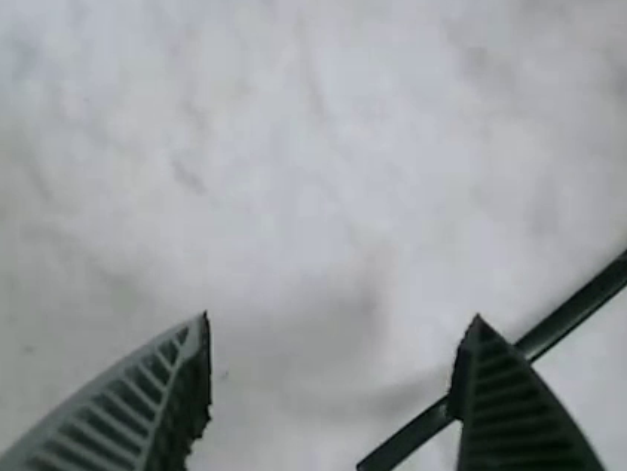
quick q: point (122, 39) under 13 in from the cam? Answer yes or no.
Yes

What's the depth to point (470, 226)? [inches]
5.4 in, roughly.

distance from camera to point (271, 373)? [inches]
Roughly 5.7 in from the viewpoint.

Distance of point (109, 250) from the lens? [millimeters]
148 mm, roughly.

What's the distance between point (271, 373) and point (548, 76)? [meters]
Roughly 0.081 m.

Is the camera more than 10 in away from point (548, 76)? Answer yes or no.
No

